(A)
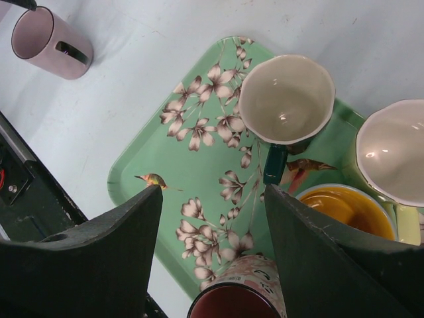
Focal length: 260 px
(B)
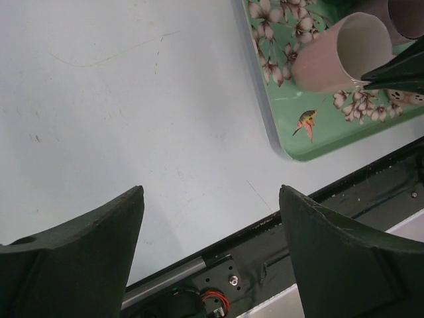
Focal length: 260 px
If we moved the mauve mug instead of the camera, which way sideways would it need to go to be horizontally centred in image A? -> right
